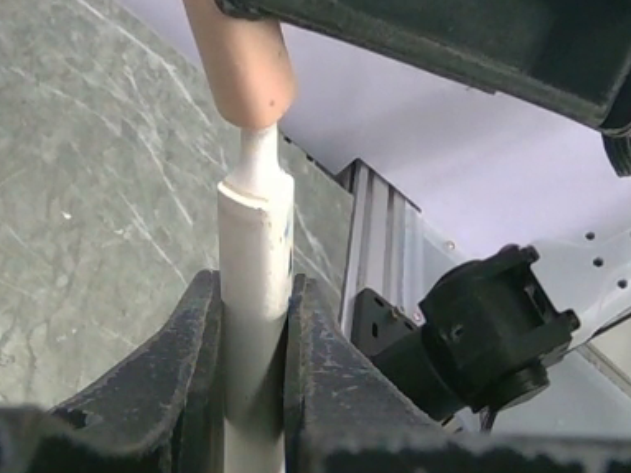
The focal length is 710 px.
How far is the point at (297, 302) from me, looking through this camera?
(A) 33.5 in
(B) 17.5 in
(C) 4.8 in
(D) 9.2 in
(C) 4.8 in
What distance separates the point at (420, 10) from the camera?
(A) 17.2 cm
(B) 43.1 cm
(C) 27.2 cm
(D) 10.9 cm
(D) 10.9 cm
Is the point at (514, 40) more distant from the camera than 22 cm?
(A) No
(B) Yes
(A) No
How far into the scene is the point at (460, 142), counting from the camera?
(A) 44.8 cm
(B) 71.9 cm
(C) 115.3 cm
(B) 71.9 cm
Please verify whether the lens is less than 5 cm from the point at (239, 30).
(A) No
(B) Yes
(A) No
